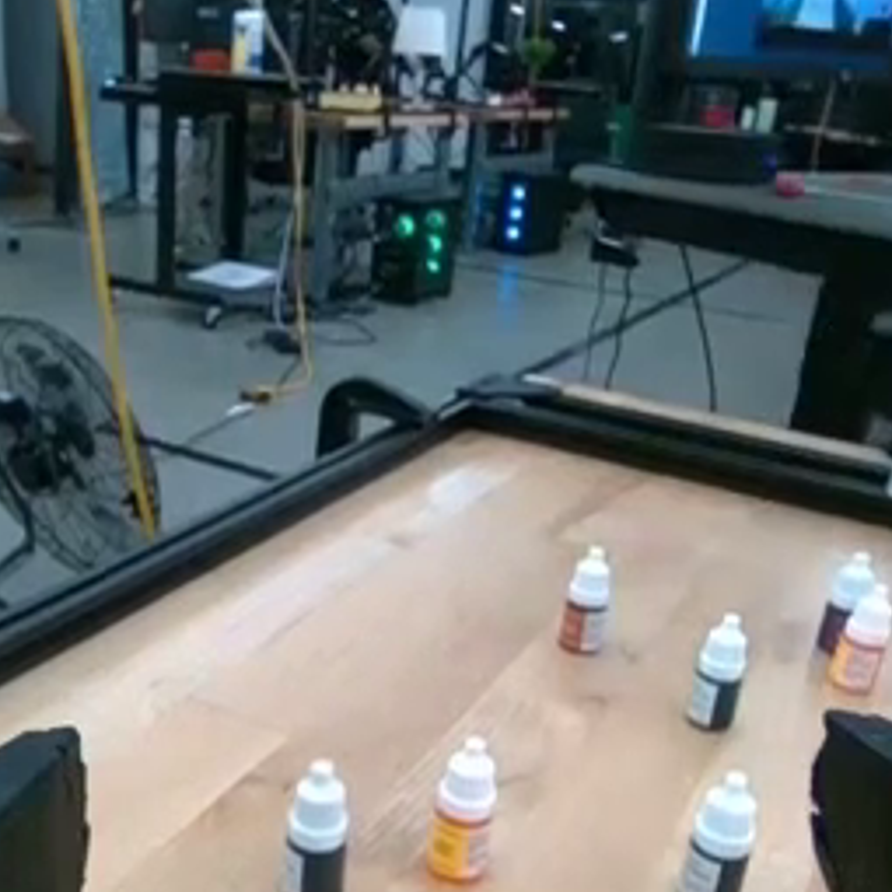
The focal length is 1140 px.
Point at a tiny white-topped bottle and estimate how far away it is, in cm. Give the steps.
Location: (722, 662)
Opposite edges: (707, 729), (730, 616)
Apparent span = sqrt((730 - 707)^2 + (729 - 616)^2) = 115 px
Actual span: about 4.8 cm
Distance from the camera = focal length * actual span / apparent span = 1140 * 4.8 / 115 = 47.6 cm
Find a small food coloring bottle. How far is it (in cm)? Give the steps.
Location: (473, 778)
Opposite edges: (455, 880), (472, 734)
Apparent span = sqrt((472 - 455)^2 + (880 - 734)^2) = 147 px
Actual span: about 4.8 cm
Distance from the camera = focal length * actual span / apparent span = 1140 * 4.8 / 147 = 37.2 cm
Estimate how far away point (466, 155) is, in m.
4.136
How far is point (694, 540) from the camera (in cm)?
65.7
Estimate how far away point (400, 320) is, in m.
3.825
